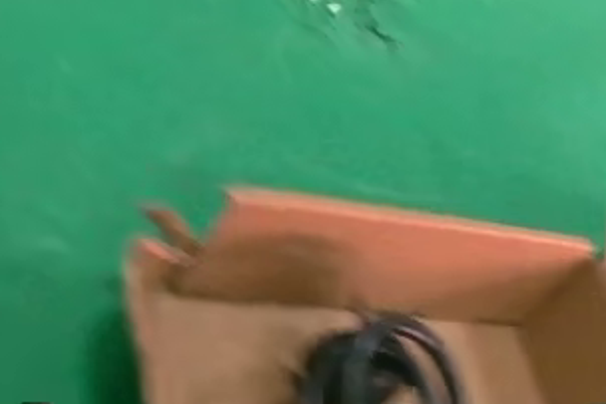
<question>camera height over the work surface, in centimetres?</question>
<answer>22.9</answer>
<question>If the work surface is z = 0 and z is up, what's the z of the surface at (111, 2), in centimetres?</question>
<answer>0.0</answer>
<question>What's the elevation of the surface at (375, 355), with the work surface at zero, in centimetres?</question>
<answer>4.4</answer>
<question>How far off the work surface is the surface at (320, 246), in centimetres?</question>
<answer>3.8</answer>
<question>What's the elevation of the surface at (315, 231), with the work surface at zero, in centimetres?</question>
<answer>4.6</answer>
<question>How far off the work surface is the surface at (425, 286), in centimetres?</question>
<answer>2.1</answer>
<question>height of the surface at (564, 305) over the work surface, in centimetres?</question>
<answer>2.8</answer>
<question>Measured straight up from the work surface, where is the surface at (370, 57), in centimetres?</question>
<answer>0.0</answer>
